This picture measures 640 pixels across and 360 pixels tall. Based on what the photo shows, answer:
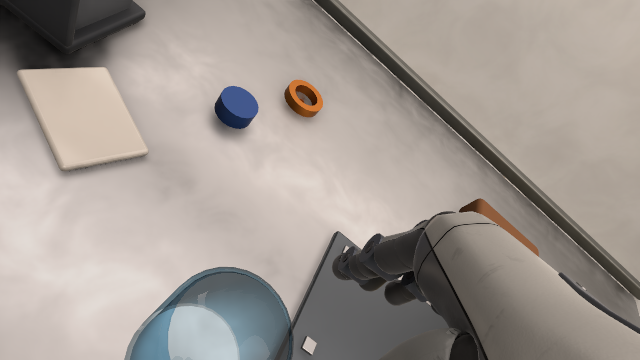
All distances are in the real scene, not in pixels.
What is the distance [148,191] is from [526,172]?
2.969m

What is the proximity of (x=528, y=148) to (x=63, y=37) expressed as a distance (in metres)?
2.889

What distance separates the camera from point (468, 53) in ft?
8.145

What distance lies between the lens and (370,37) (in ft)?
2.254

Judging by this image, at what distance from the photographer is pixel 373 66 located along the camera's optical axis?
27.10 inches

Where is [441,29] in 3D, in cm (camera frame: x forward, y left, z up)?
(245.4, -75.1, 93.0)

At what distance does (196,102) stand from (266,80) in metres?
0.114

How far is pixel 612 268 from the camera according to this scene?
794 mm

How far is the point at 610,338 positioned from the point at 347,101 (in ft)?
1.765

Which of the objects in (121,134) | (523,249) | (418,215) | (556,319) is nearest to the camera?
(556,319)

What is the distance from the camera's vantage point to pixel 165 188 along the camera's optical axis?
356 mm

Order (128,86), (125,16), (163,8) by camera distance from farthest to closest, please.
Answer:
(163,8), (125,16), (128,86)

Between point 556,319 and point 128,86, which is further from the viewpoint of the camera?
point 128,86

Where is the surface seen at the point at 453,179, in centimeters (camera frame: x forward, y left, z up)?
(64.9, -21.8, 0.1)

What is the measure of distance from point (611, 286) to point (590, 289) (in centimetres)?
10.0

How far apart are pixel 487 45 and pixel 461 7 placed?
28.1 cm

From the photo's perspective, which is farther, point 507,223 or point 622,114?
point 622,114

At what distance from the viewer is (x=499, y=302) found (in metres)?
0.089

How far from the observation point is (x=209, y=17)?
1.669 ft

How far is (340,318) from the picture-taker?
379 mm

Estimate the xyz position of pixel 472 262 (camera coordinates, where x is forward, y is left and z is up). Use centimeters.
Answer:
(10.5, -4.0, -2.2)

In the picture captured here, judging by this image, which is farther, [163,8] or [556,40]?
[556,40]

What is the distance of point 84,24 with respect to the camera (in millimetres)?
378
